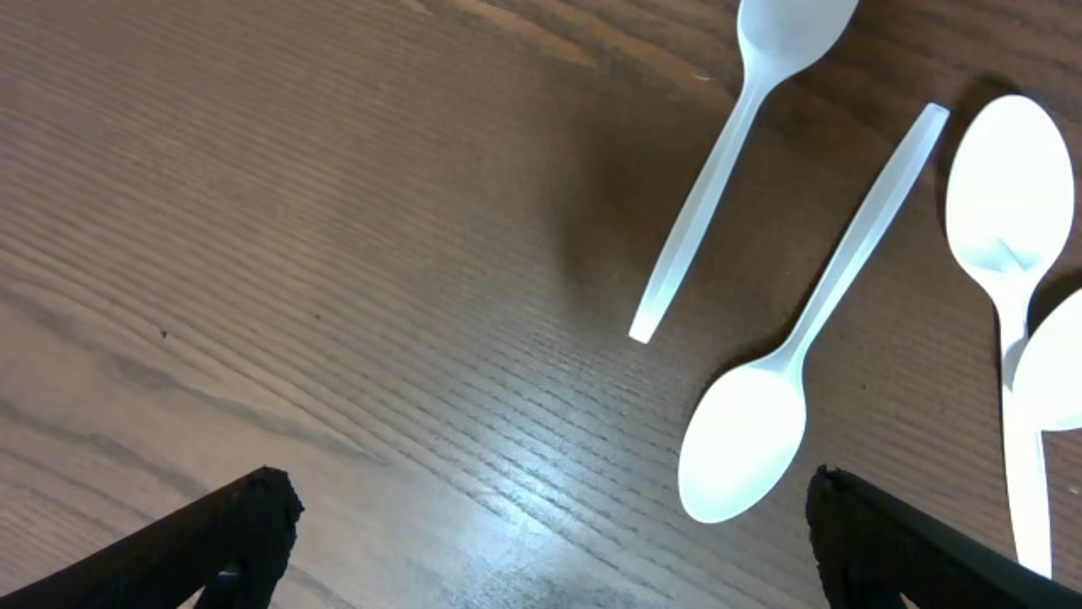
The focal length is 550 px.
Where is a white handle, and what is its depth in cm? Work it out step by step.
Location: (885, 200)
Edges: (787, 356), (940, 108)
Span in pixels = √((940 − 787)² + (356 − 108)²) = 291 px
Real span ≈ 10.1 cm
Distance = focal length × real span / span in pixels = 550 × 10.1 / 291 = 19.1 cm
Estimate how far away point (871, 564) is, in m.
0.076
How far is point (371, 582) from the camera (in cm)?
23.5
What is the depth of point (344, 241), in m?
0.233
